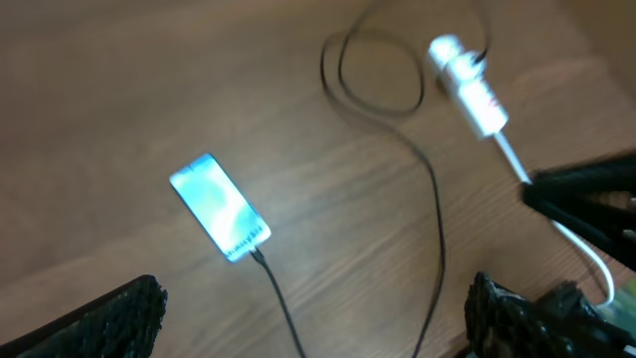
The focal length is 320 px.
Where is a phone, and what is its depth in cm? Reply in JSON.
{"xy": [233, 223], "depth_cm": 48.2}
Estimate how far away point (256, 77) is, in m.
0.561
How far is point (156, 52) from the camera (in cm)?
54.1
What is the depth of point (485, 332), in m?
0.089
